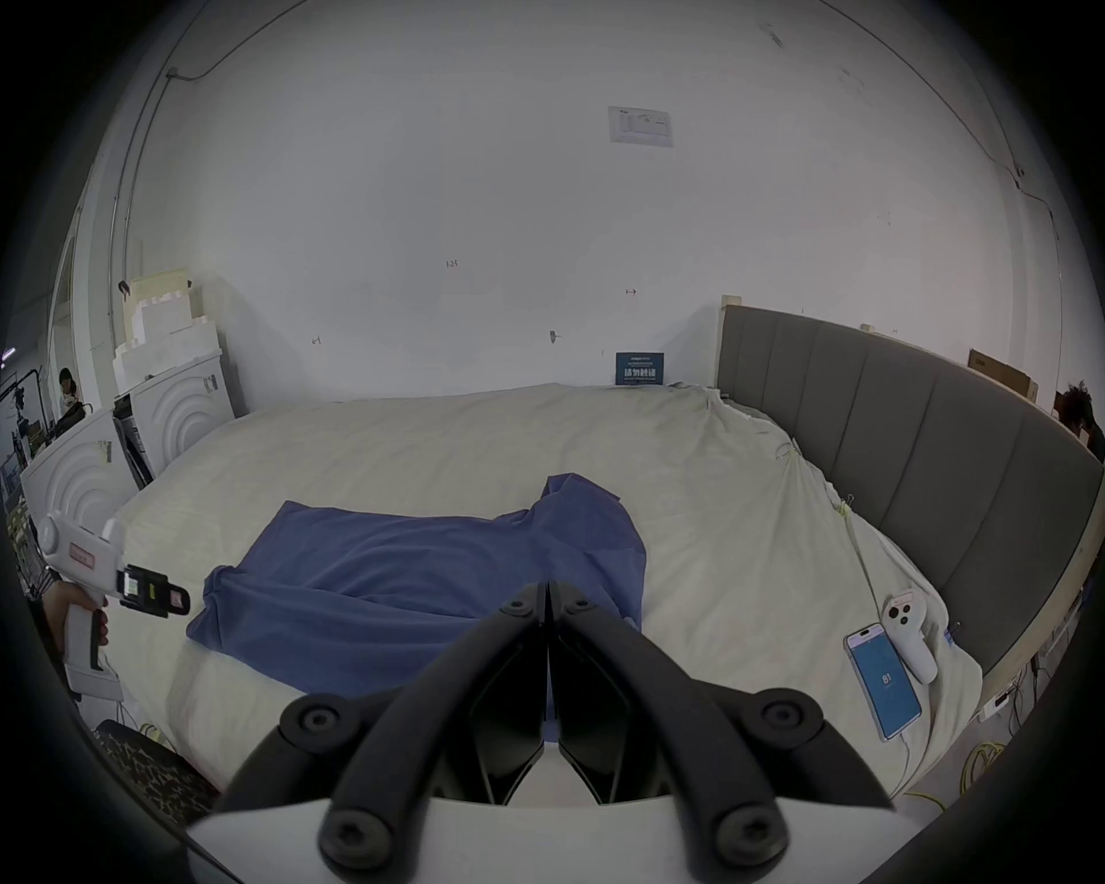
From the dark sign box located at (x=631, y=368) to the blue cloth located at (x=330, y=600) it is 110.8 cm.
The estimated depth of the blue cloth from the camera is 32.7 cm.
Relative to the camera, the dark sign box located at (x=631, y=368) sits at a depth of 114.7 cm.
